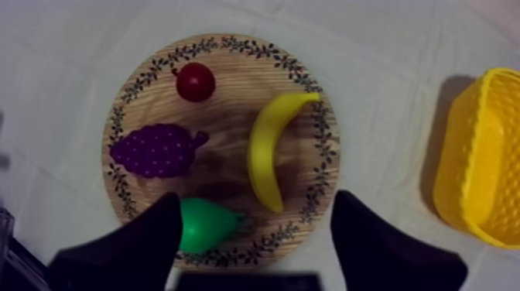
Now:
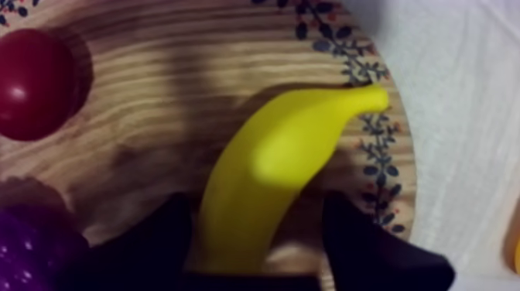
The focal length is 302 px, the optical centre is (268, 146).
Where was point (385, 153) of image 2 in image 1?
[322, 119]
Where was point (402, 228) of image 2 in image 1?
[335, 154]
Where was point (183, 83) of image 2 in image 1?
[249, 92]
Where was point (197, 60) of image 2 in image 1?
[255, 85]
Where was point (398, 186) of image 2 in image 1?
[330, 133]
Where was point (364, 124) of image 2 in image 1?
[313, 108]
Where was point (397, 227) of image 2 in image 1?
[332, 153]
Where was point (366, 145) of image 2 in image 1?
[314, 115]
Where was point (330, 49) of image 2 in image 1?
[300, 82]
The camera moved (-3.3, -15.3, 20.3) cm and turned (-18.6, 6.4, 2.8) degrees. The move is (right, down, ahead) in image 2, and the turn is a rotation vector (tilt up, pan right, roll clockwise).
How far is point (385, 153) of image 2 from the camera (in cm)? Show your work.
Same point in image 1: (322, 119)
Lens distortion: too large to triangulate
Estimated depth ≈ 13.4 cm
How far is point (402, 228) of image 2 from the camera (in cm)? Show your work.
Same point in image 1: (335, 154)
Lens distortion: too large to triangulate
Estimated depth ≈ 14.4 cm
